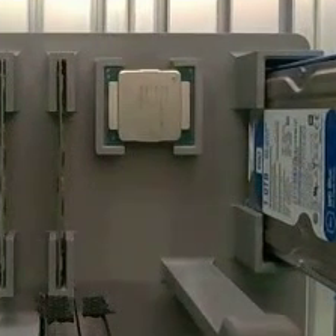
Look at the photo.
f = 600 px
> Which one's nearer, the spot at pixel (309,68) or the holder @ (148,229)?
I'd say the spot at pixel (309,68).
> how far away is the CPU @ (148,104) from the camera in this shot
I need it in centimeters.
Maybe 36.1 centimeters.
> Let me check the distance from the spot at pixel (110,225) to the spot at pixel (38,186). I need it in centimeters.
I get 5.2 centimeters.
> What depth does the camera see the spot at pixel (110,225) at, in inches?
About 14.8 inches from the camera.
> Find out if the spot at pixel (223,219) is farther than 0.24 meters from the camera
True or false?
True.
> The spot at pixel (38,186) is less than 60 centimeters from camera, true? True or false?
True.
